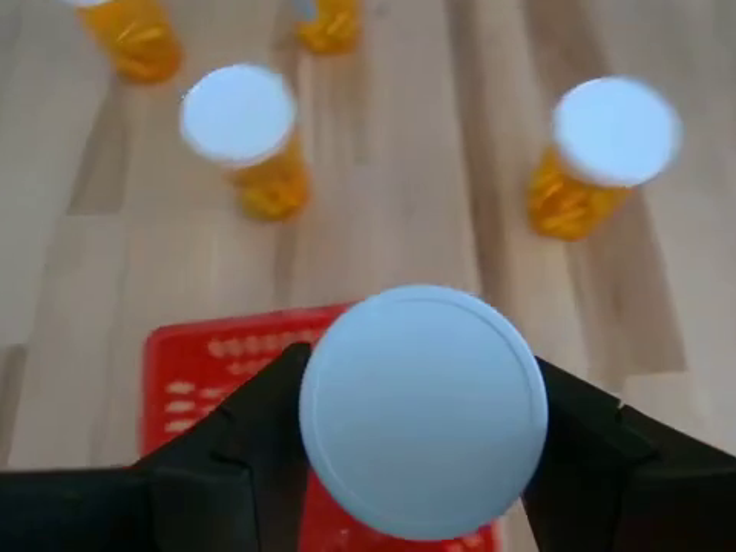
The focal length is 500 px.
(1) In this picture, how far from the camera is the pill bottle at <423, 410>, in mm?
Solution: 71 millimetres
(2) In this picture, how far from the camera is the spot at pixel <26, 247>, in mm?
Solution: 256 millimetres
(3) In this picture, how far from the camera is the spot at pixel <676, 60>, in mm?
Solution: 272 millimetres
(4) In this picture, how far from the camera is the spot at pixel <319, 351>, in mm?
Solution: 74 millimetres
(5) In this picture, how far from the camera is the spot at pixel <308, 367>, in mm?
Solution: 74 millimetres
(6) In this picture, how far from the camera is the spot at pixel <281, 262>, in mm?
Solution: 246 millimetres
